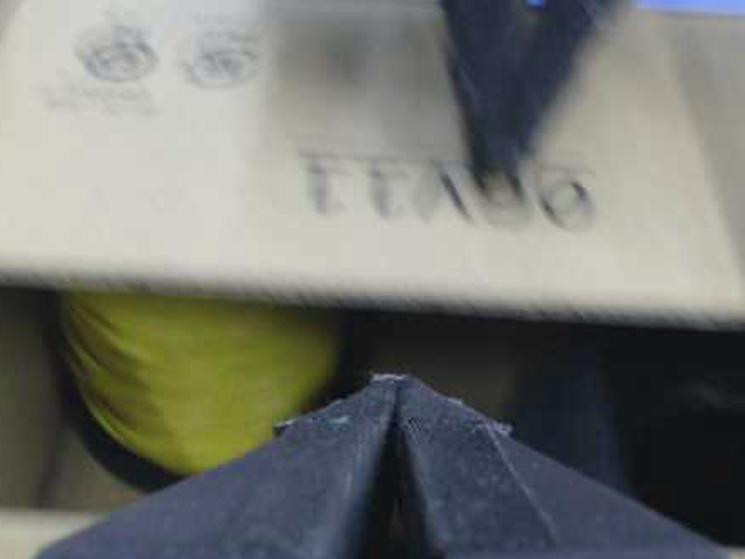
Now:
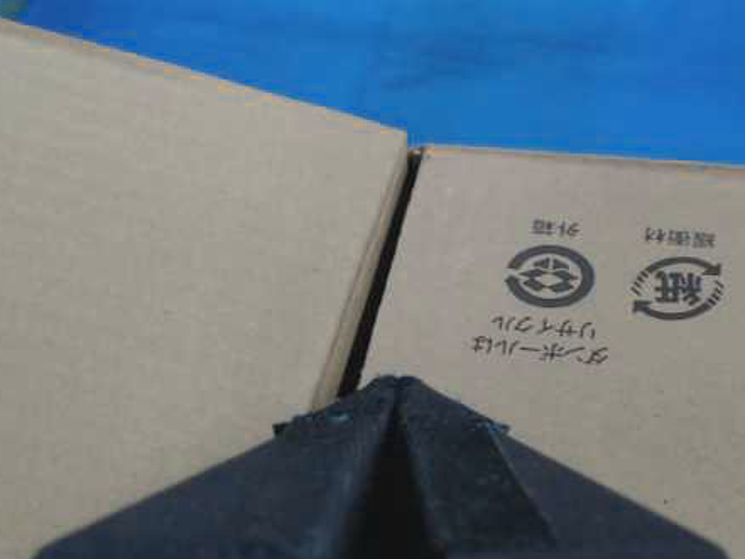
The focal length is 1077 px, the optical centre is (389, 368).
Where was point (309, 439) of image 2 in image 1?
on the gripper
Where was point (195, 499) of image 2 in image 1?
on the gripper
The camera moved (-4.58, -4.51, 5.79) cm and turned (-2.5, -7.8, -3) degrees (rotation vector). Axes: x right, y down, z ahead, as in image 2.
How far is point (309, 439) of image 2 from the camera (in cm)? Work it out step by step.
Same point in image 1: it moves with the camera, so can't triangulate
Estimated depth ≈ 11.5 cm
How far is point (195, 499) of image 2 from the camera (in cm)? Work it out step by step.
Same point in image 1: it moves with the camera, so can't triangulate
Estimated depth ≈ 9.2 cm
